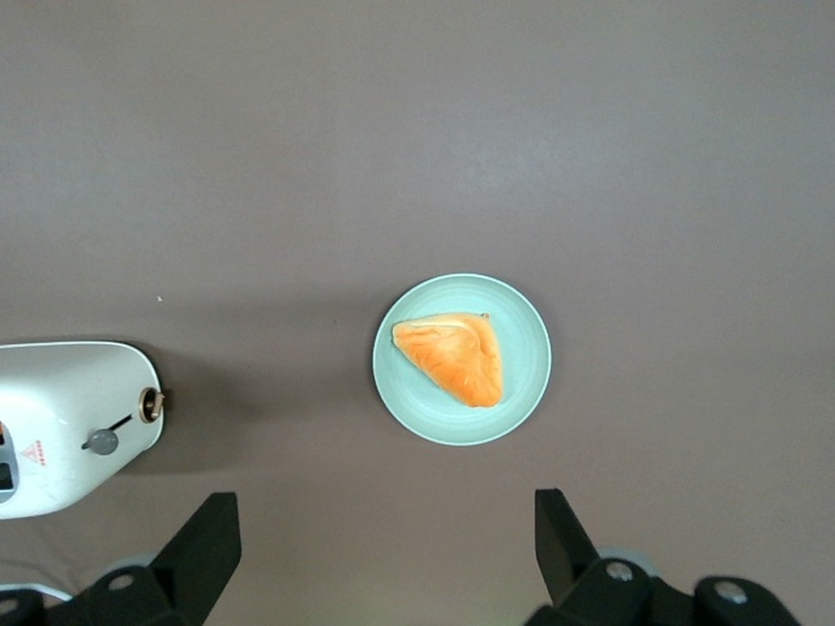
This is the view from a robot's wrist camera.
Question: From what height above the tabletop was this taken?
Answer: ~56.9 cm

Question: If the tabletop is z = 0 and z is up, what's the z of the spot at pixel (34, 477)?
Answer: ~16.2 cm

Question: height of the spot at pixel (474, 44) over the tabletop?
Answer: ~0.0 cm

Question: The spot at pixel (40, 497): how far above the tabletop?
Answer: ~16.2 cm

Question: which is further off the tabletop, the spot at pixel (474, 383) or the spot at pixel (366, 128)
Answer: the spot at pixel (474, 383)

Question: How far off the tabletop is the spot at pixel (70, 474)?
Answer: ~15.7 cm

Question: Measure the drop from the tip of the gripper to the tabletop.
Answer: ~42.6 cm

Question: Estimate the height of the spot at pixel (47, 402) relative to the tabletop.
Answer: ~15.4 cm

